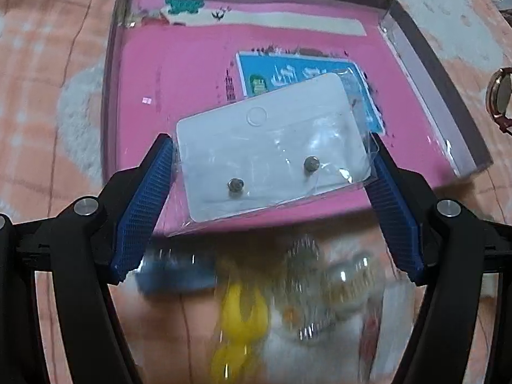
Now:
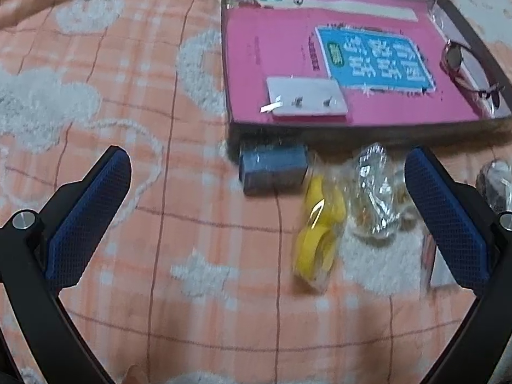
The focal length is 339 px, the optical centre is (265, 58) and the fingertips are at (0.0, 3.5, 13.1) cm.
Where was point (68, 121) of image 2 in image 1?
out of view
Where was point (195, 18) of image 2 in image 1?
[85, 44]
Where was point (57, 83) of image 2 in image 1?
out of view
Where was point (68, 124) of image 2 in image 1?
out of view
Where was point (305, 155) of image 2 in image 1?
[214, 265]
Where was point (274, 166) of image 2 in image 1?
[177, 278]
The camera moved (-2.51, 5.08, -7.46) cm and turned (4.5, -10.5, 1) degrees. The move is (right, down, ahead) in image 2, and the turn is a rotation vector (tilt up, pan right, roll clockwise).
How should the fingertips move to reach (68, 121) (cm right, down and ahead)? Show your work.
Same point in image 1: out of view, so can't triangulate
Estimated depth: about 21.7 cm
Right of the camera: about -14.6 cm
Down from the camera: about 4.7 cm
From the fingertips = (right, down, depth) - fingertips = (-14.6, 4.7, 21.7) - (0.0, 3.5, 13.1) = (-14.6, 1.2, 8.6) cm
Between the fingers? no
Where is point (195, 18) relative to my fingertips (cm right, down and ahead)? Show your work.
Same point in image 1: (85, 44)
Lens distortion: noticeable, but triangulation still works here
Without the rotation = (85, 44) rotated by (-4.5, 10.5, -1) degrees = (158, 73)
Disparity in y = 73 - 18 = 55 px
Pixels from centre = 73 - 58 = 15 px
Depth = (focal length * move down - pixels from centre * move ahead) / disparity = (339 * 5.08 - 15 * (-7.46)) / 55 = (1722.12 - (-111.9)) / 55 = 1834.02 / 55 = 33.3 cm
Right of the camera = (x - centre x) * depth / focal length = (195 - 265) * 33.3 / 339 = -6.9 cm
Down from the camera = (y - centre y) * depth / focal length = (18 - 58) * 33.3 / 339 = -3.9 cm
From the fingertips = (right, down, depth) - fingertips = (-6.9, -3.9, 33.3) - (0.0, 3.5, 13.1) = (-6.9, -7.4, 20.2) cm
Between the fingers? no
